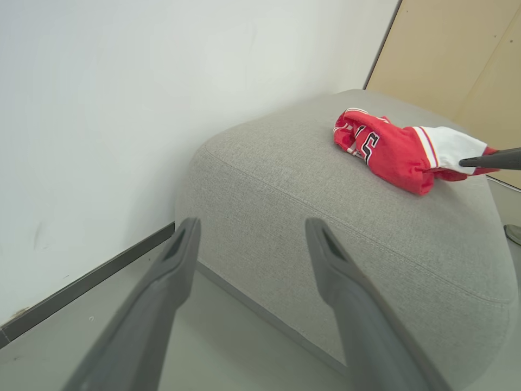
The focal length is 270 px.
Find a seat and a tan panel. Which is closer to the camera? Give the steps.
Seat: pixel (318, 190), depth ≈ 39.9 cm
Tan panel: pixel (480, 54), depth ≈ 143.2 cm
Comparison: 39.9 < 143.2
Closer: seat
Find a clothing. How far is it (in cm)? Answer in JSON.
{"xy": [394, 152], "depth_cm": 41.3}
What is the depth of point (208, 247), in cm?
48.8
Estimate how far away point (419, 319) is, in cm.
34.1
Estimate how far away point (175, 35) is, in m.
0.436
